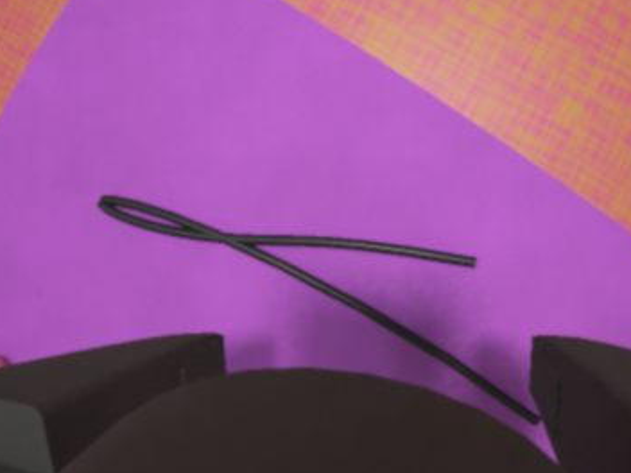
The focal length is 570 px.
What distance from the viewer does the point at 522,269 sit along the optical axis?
9.17 inches

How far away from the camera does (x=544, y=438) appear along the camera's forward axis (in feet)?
0.77

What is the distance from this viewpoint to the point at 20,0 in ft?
0.87

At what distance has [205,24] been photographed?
0.25 metres

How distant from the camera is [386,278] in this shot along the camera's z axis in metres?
0.24
